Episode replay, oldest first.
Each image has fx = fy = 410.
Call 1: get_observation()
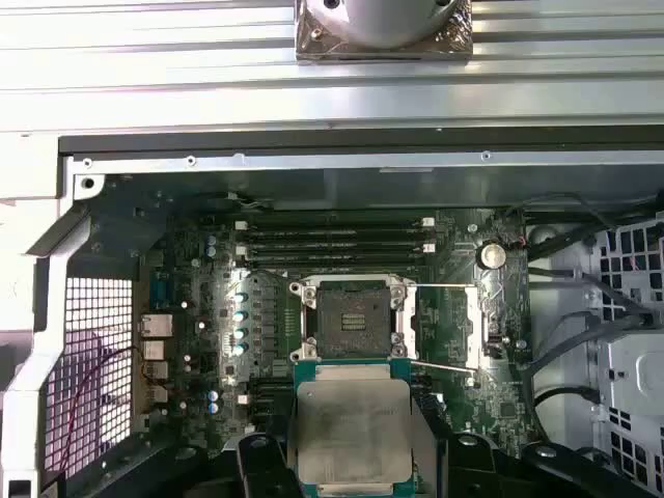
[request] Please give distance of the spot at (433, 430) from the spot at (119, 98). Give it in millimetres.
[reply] 392 mm.
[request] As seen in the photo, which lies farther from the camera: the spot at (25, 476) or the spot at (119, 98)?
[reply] The spot at (119, 98).
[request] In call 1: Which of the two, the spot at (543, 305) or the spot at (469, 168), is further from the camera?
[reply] The spot at (543, 305).
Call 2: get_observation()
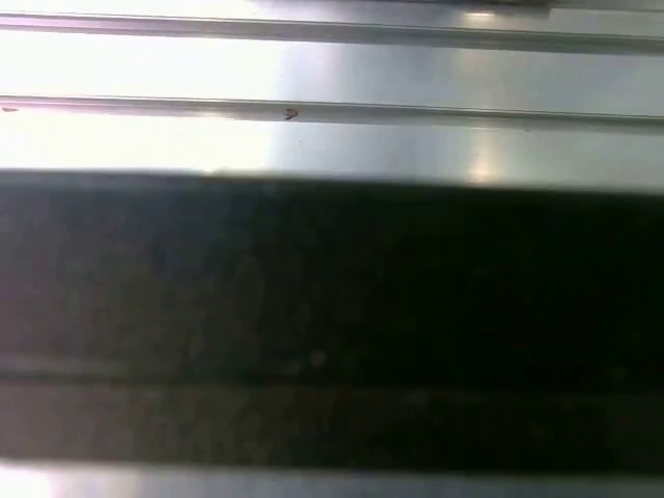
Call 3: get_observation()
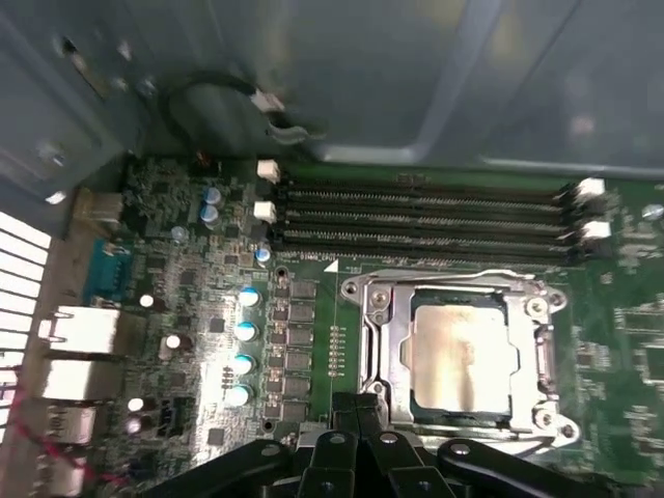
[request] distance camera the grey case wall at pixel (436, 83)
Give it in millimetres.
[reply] 150 mm.
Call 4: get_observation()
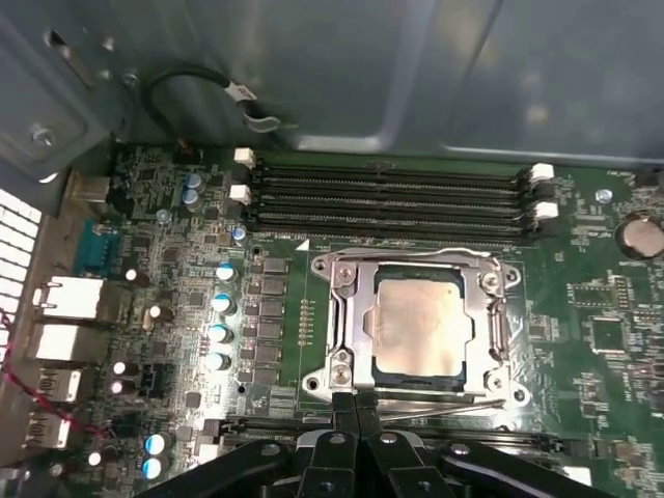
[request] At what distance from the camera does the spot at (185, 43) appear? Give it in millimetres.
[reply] 156 mm.
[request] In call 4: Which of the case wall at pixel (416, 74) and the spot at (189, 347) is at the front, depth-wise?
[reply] The case wall at pixel (416, 74).
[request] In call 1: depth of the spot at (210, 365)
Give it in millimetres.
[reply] 331 mm.
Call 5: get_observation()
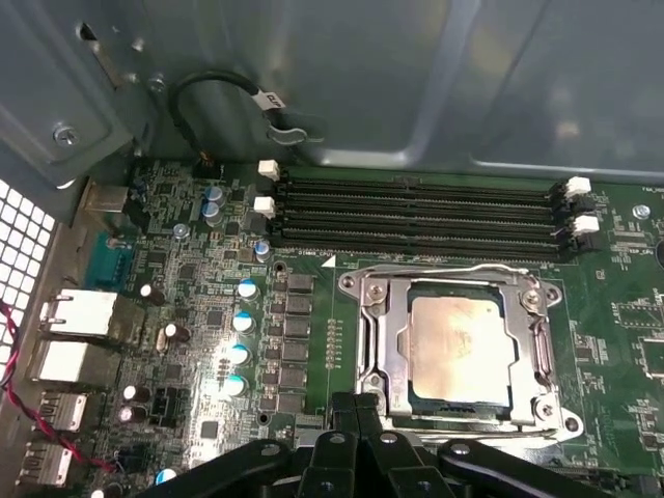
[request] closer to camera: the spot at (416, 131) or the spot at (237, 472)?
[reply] The spot at (237, 472).
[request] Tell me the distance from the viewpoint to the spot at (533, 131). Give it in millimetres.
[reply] 183 mm.
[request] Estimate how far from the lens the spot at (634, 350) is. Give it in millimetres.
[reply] 179 mm.
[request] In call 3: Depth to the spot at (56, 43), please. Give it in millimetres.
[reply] 113 mm.
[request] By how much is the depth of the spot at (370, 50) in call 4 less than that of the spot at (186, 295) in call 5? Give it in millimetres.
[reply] 32 mm.
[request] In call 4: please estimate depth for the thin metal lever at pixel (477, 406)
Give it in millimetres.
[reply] 182 mm.
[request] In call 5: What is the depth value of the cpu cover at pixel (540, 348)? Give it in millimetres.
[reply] 174 mm.
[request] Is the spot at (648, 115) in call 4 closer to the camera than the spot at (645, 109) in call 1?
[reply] Yes.
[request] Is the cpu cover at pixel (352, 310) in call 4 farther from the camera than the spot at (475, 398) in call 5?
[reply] Yes.
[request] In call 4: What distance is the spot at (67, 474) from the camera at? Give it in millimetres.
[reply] 173 mm.
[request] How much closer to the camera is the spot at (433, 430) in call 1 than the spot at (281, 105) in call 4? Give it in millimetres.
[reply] 72 mm.
